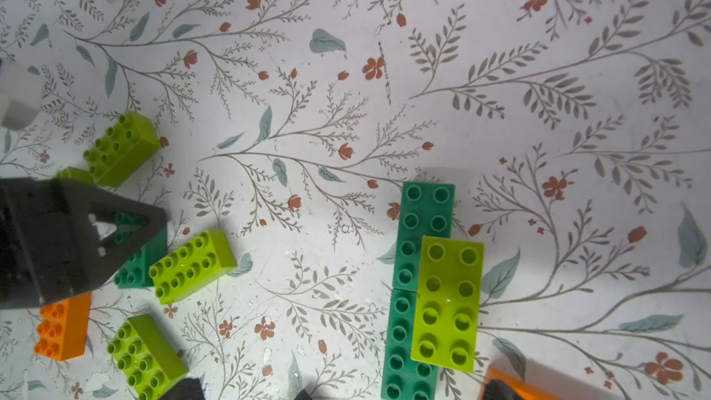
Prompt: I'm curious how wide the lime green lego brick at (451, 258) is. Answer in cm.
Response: 3.1

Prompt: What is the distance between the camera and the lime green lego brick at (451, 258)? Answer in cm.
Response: 15.7

